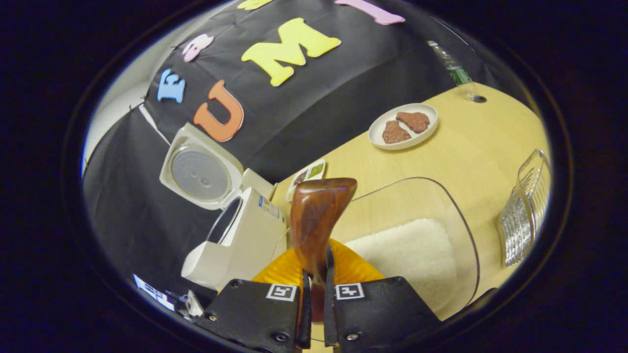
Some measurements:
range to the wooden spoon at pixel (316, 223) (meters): 0.081
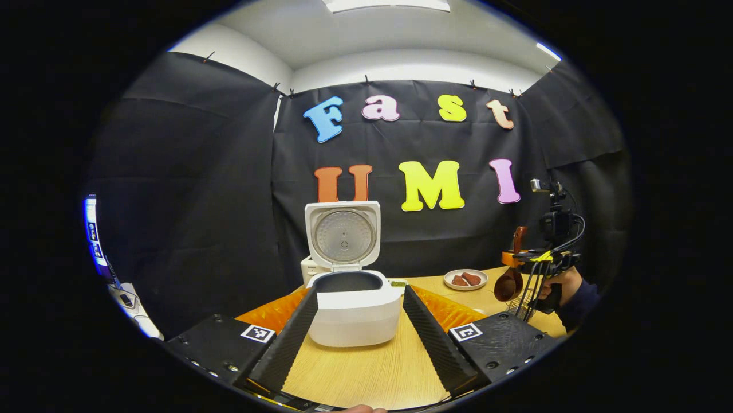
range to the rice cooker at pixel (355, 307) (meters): 0.295
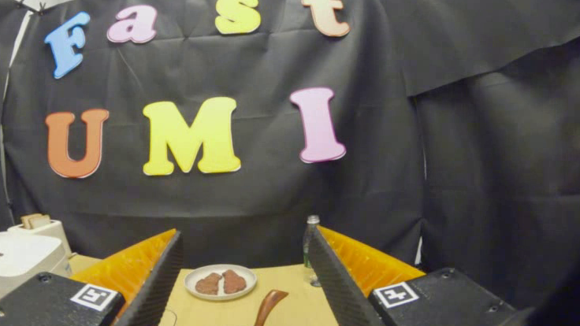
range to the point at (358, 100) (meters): 0.993
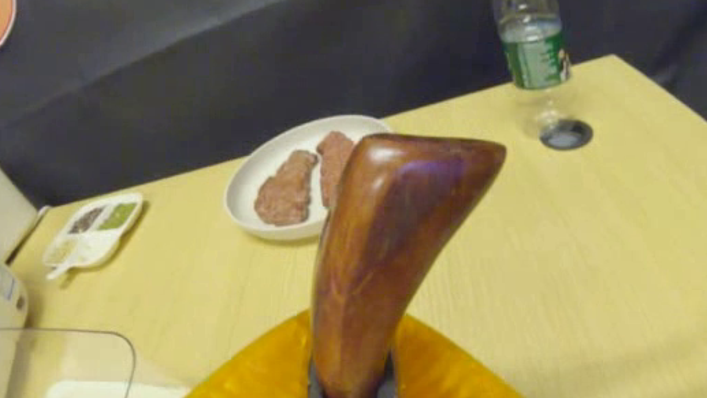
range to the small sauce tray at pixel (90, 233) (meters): 0.554
